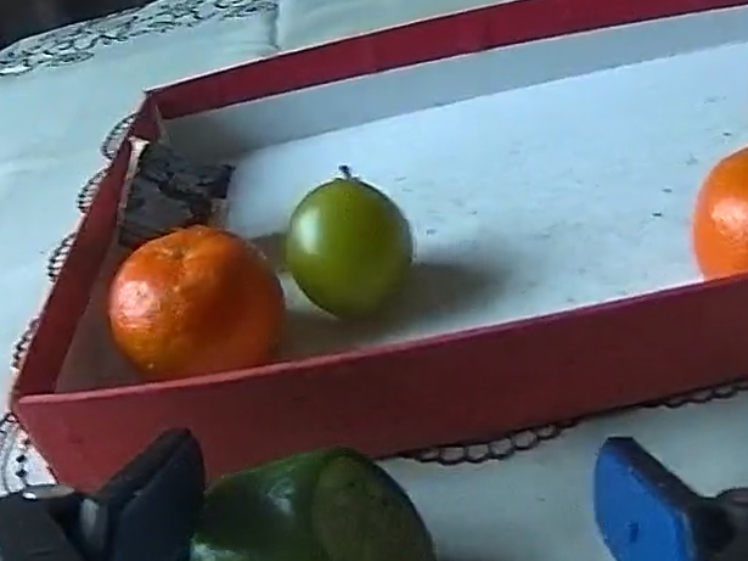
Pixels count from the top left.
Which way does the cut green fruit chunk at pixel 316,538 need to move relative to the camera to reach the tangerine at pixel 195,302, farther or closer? Farther.
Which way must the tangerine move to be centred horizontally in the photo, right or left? Right.
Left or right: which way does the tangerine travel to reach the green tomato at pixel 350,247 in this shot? Right.
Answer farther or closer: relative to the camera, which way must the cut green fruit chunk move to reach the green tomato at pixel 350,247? Farther.
